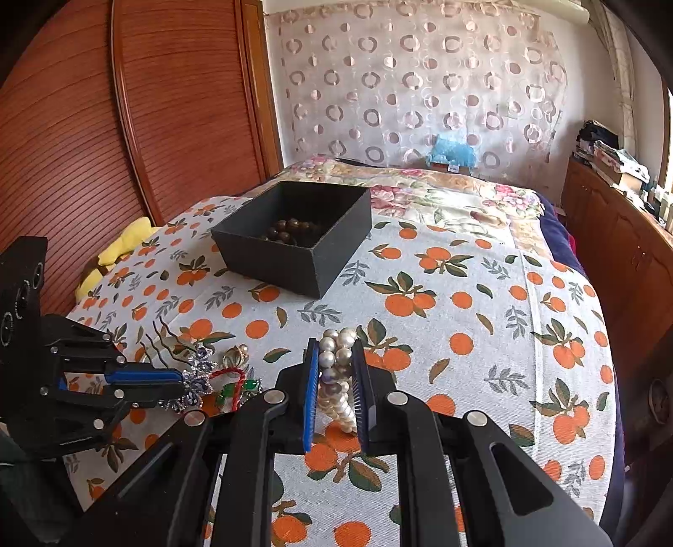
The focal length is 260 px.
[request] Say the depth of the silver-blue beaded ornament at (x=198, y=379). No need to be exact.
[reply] Approx. 0.16 m
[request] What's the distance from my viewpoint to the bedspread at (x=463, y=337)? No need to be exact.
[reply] Approx. 0.19 m
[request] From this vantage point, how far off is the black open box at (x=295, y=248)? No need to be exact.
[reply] Approx. 0.20 m
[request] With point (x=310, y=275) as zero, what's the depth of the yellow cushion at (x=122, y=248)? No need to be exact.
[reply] Approx. 0.33 m
